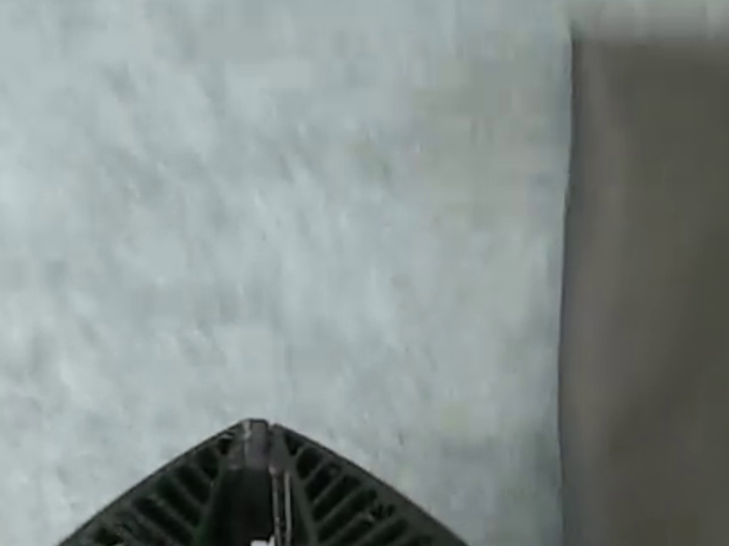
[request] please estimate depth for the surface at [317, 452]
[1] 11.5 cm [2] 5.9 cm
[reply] 1
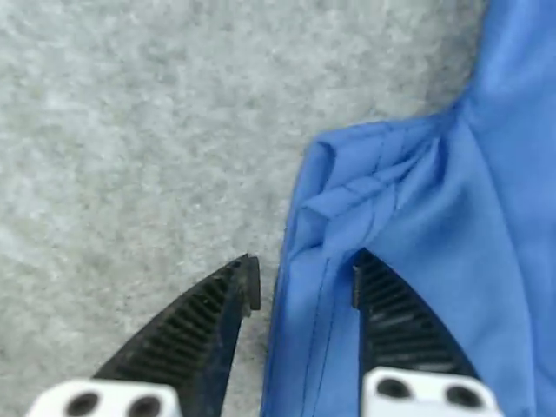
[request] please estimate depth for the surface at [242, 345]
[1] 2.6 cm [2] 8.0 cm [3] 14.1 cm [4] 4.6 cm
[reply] 3
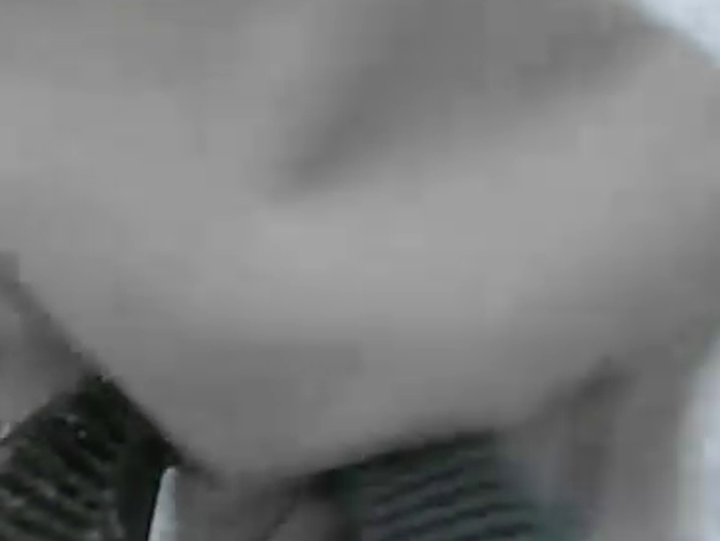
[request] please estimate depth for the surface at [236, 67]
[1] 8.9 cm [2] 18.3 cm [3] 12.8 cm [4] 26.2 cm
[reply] 3
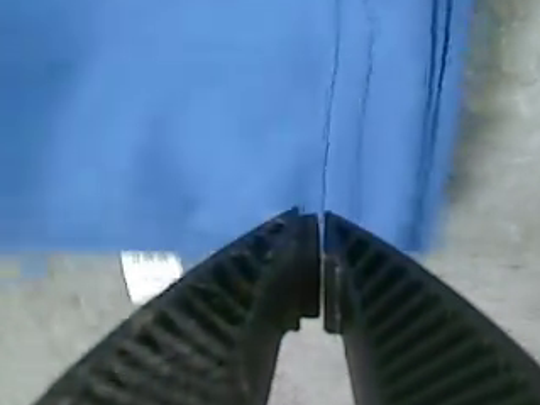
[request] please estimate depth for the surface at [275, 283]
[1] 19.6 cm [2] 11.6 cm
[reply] 2
